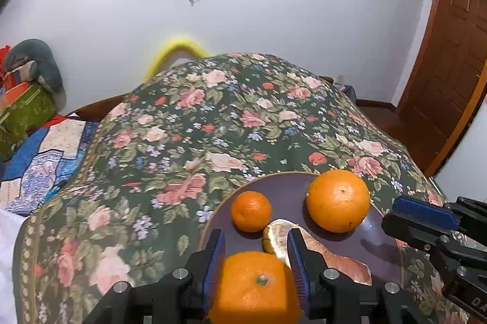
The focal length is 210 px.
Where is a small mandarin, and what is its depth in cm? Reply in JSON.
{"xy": [251, 211], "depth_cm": 17.6}
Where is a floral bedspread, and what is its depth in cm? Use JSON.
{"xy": [207, 126], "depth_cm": 35.7}
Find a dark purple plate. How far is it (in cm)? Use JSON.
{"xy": [284, 184], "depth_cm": 22.0}
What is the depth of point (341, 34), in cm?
117.9
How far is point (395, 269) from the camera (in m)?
0.159
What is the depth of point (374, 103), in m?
1.817
